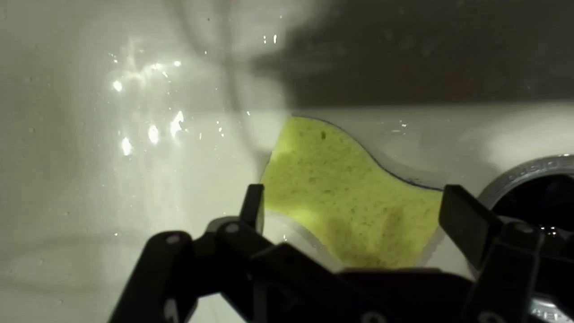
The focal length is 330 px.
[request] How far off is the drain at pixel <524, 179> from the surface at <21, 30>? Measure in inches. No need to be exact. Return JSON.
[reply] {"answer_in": 14}
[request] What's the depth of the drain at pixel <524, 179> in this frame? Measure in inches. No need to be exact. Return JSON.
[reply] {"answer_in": 8}
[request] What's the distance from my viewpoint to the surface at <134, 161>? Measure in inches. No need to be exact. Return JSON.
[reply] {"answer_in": 11}
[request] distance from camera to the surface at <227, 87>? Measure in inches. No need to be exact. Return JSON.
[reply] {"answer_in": 10}
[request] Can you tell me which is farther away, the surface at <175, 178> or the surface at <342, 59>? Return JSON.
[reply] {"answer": "surface at <175, 178>"}
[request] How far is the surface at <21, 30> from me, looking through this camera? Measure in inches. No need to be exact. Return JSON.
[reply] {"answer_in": 9}
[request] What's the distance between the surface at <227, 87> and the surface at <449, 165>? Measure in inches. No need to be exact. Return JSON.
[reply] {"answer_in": 6}
